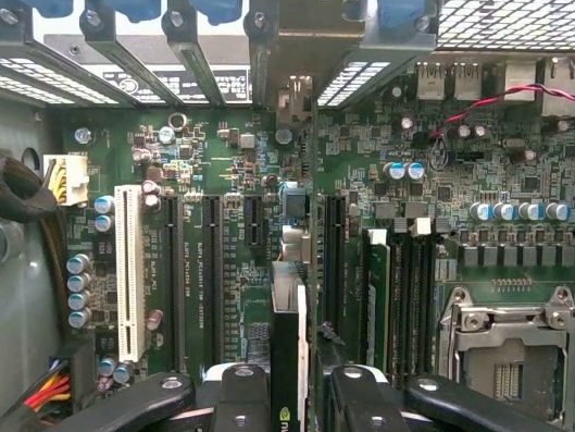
the silver end bracket at pixel (x=304, y=29) camera range (inches):
3.8
measured depth of the green motherboard at pixel (x=195, y=156) (inches):
8.4
the metal chip socket at pixel (x=510, y=356) depth estimate (inches):
9.2
